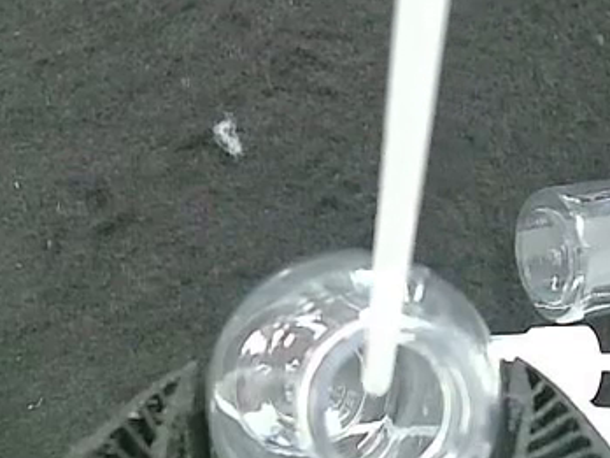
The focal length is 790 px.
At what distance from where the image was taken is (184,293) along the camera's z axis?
0.24 m

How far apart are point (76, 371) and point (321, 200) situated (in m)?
0.09

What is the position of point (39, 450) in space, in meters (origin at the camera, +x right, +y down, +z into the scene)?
(-0.076, 0.063, 0.223)

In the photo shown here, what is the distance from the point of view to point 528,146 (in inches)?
10.98

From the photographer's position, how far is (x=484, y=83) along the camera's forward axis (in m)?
0.29

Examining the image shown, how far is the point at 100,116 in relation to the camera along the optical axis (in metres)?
0.26

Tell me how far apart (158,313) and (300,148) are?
7.3cm

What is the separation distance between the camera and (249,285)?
24.7cm

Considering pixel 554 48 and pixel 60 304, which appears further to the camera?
pixel 554 48

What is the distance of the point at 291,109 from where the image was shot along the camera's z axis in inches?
10.78

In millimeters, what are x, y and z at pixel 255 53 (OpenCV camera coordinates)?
(-17, -60, 281)

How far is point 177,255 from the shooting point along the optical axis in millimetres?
249

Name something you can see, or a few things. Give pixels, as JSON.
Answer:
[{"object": "clear bottle", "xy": [351, 397]}]

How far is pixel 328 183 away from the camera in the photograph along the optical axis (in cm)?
26.4

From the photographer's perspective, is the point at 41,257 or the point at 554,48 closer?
the point at 41,257

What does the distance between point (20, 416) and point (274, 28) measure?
15.5 cm
